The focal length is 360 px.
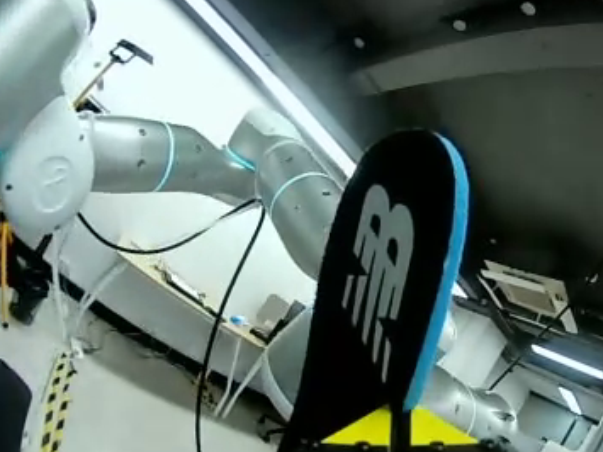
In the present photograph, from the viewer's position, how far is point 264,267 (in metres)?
3.384

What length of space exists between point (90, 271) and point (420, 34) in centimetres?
313.7

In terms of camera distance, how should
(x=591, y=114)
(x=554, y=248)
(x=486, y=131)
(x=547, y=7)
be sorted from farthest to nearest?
(x=554, y=248) > (x=486, y=131) > (x=591, y=114) > (x=547, y=7)

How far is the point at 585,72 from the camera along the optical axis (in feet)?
5.403

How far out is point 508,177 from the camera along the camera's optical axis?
3009 mm

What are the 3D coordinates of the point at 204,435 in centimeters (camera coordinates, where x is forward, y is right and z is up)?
(220.3, -78.8, -143.4)

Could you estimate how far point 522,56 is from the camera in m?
1.599

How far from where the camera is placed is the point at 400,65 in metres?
2.423

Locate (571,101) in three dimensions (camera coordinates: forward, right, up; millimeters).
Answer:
(1903, 1808, 989)

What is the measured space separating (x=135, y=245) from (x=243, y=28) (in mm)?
1917

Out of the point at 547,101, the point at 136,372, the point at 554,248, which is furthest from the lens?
the point at 554,248

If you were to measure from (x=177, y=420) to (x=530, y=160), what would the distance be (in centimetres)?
353.6

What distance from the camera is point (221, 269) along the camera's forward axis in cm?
319.0

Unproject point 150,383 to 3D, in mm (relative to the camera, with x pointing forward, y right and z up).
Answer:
(2445, -1256, -1135)

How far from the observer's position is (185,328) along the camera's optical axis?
312.9 cm

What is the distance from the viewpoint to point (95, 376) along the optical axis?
1981 millimetres

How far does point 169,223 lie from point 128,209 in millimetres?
388

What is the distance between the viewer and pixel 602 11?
1.060 m

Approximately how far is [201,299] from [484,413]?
2.621 m

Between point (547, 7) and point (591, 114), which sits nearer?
point (547, 7)

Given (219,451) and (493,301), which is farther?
(493,301)

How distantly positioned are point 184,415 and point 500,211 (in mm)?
3656

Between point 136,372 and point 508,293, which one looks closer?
point 136,372
